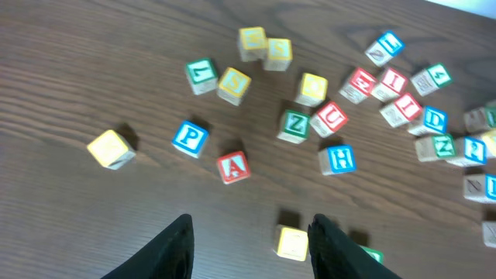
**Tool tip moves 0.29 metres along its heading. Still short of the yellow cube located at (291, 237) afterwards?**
No.

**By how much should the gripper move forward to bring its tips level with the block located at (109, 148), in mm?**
164 millimetres.

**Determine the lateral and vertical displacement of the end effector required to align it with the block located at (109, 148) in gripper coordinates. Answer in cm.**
Left 14.9 centimetres and down 5.3 centimetres.

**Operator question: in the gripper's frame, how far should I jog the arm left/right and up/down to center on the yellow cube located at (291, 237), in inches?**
Right 1.8 inches and down 5.5 inches.

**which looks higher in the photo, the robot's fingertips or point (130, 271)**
The robot's fingertips.

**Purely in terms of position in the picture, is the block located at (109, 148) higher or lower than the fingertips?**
Higher.

